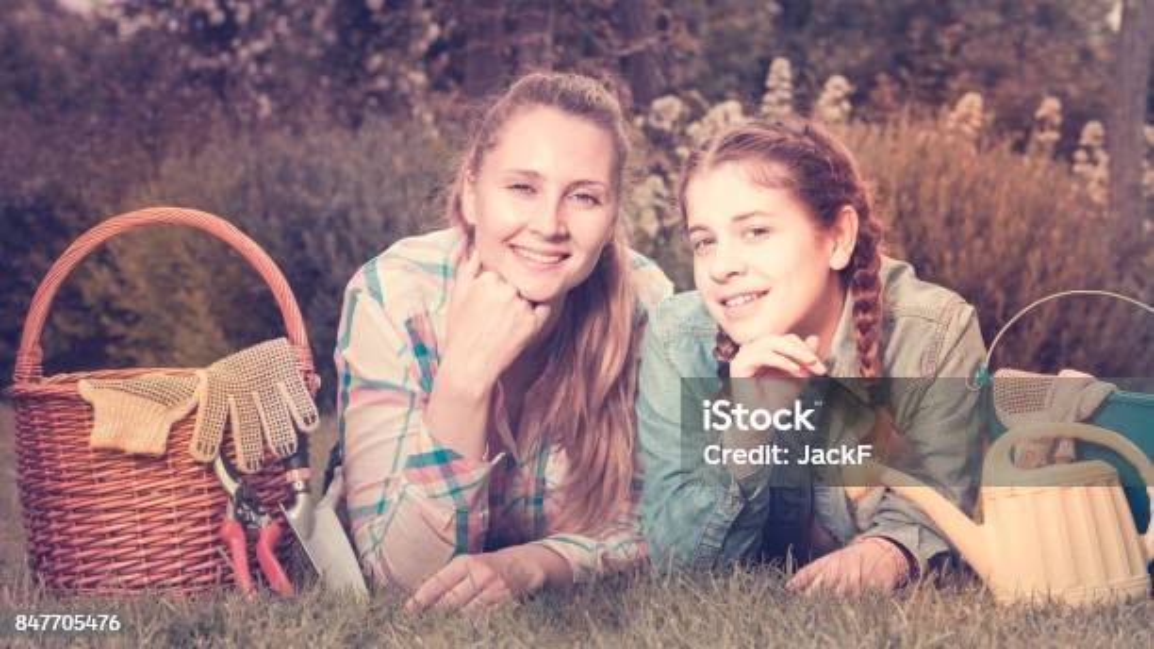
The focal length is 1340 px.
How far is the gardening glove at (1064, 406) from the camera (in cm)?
259.0
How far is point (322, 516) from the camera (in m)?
2.672
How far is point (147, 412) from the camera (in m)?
2.674
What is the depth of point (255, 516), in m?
2.707
